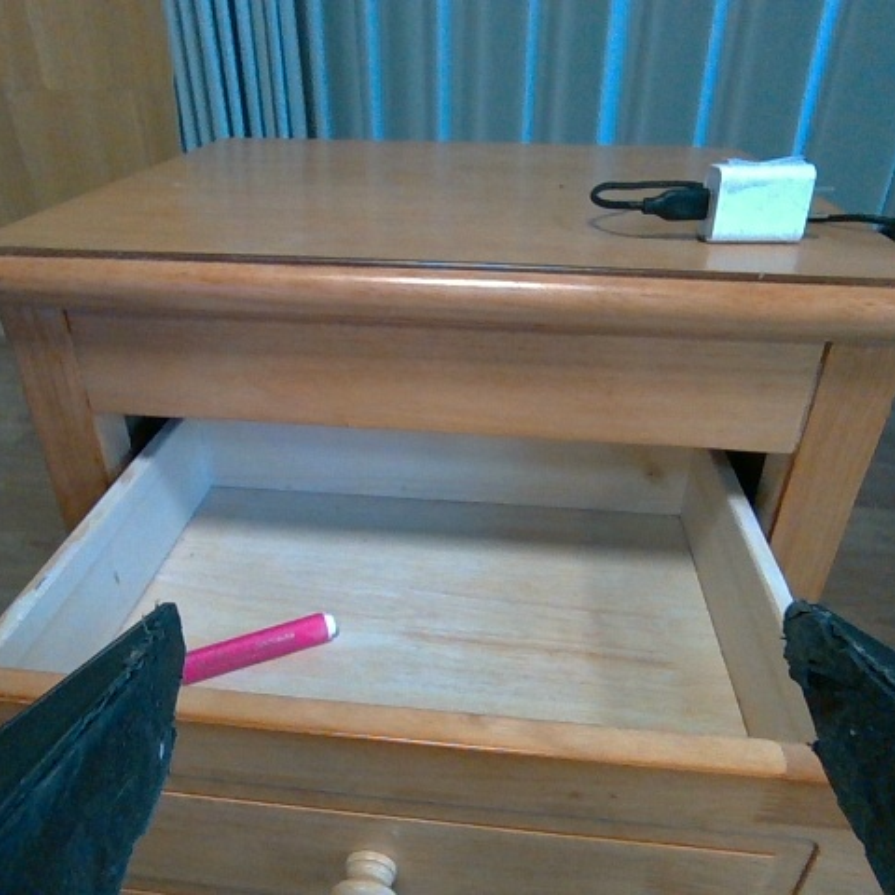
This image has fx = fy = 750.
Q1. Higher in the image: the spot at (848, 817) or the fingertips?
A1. The fingertips are higher in the image.

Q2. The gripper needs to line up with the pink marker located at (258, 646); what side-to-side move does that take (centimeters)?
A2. It comes to 9.2 cm to the left.

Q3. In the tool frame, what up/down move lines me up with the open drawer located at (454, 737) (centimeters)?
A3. Move 12.2 cm down.

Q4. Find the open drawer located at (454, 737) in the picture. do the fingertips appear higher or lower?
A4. In the picture, the fingertips appear higher than the open drawer located at (454, 737).

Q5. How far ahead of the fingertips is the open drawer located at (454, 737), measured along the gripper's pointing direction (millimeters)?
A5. Something like 81 mm.

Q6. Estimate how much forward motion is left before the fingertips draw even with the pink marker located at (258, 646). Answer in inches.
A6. 8.4 in in the pointing direction.

